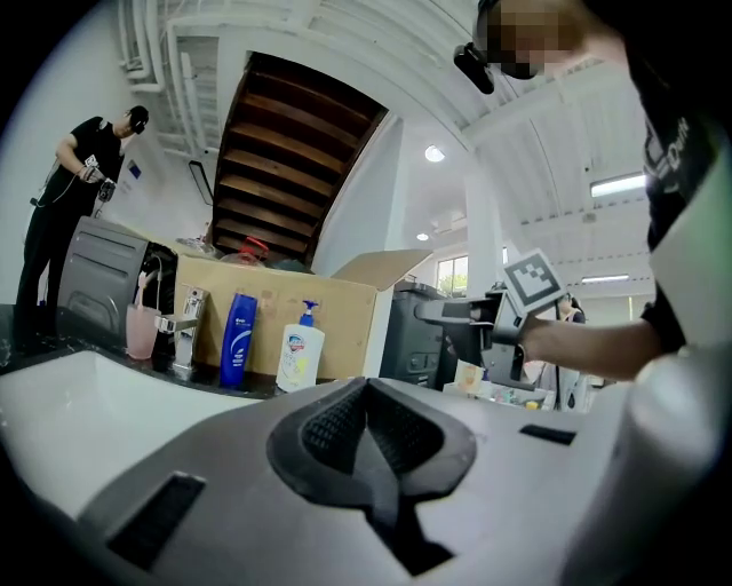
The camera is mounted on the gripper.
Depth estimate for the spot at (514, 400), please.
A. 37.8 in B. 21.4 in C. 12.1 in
B. 21.4 in
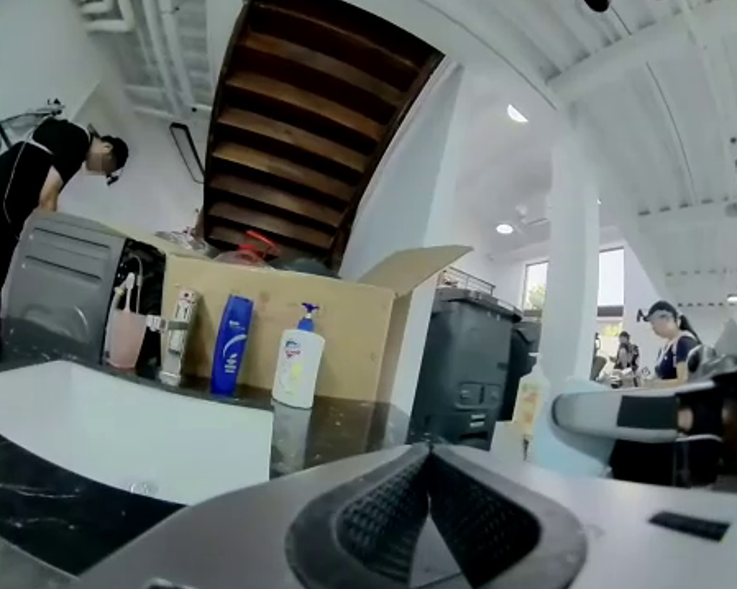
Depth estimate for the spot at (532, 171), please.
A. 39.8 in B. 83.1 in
B. 83.1 in
